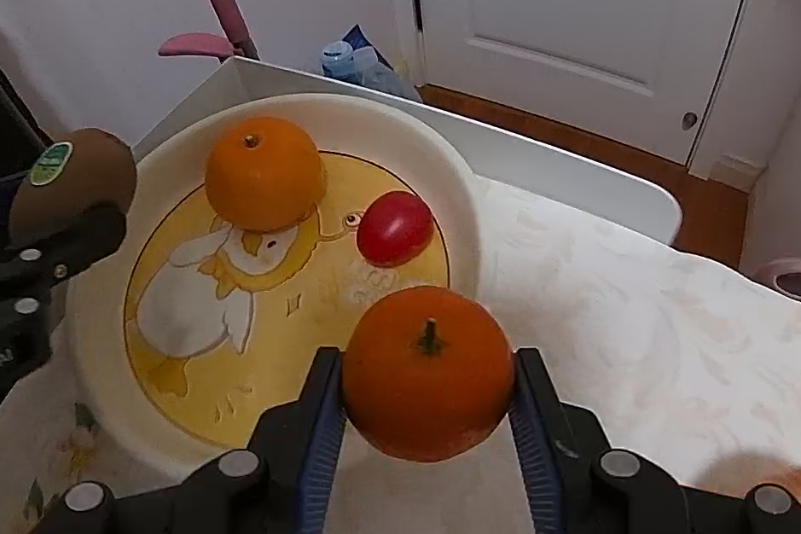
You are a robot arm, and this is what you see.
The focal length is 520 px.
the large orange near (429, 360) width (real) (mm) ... 36
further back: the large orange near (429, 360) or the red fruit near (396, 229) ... red fruit
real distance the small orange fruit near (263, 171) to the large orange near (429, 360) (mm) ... 151
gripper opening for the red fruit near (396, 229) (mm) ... 35
